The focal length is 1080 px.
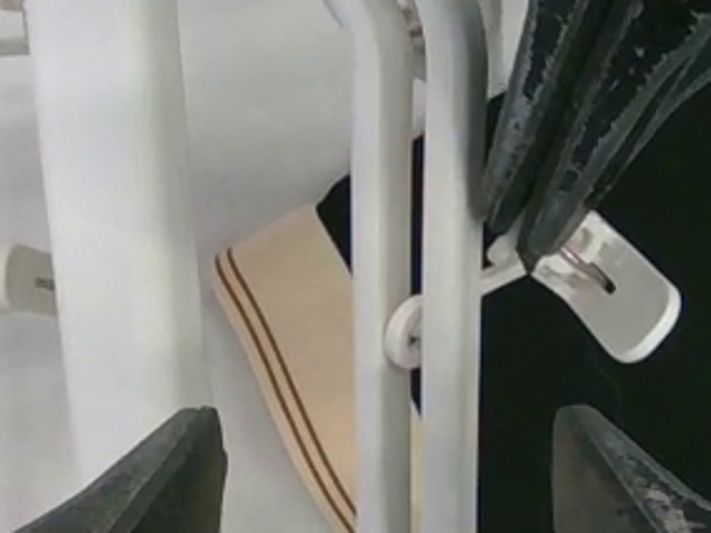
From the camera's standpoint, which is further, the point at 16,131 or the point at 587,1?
the point at 16,131

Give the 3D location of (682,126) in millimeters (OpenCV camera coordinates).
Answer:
(80, -34, 261)

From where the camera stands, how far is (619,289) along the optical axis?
6.52 inches

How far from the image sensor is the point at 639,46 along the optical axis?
0.125 m

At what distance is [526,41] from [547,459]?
0.498 feet

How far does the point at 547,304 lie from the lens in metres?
0.266

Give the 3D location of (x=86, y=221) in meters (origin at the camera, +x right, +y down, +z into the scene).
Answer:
(-0.045, -0.008, 0.186)

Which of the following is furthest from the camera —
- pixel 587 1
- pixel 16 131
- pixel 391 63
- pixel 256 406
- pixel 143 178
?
pixel 16 131

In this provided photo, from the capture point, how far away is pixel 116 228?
184 mm

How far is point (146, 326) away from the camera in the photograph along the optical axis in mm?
186

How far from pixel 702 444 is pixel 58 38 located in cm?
17.2

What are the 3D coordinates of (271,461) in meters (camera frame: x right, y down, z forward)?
(-0.022, 0.052, 0.286)

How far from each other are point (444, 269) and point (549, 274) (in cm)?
1.8

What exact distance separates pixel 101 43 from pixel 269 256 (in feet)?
0.377

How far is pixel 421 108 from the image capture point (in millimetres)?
161

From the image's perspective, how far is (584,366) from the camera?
263 mm

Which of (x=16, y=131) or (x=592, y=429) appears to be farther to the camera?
(x=16, y=131)

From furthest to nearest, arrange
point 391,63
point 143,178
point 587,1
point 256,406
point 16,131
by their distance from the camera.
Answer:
point 16,131, point 256,406, point 143,178, point 391,63, point 587,1

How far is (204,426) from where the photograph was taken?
13.5 centimetres

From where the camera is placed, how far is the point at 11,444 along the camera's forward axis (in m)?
0.305

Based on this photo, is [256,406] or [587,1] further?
[256,406]

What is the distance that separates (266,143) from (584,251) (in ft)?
0.469
